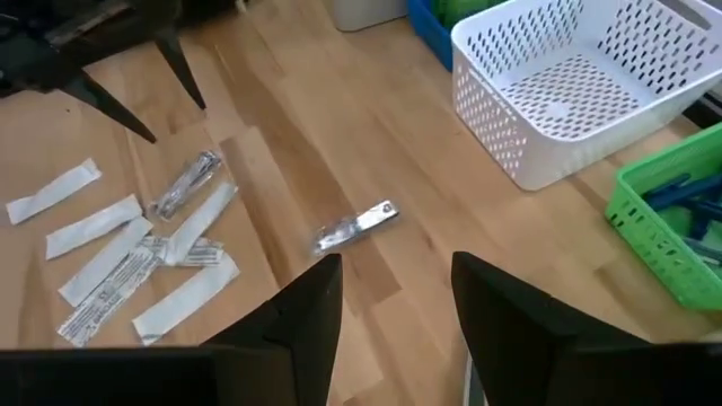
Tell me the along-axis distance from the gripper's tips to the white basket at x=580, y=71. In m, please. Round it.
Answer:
0.31 m
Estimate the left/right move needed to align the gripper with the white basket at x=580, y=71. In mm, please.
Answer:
right: 211 mm
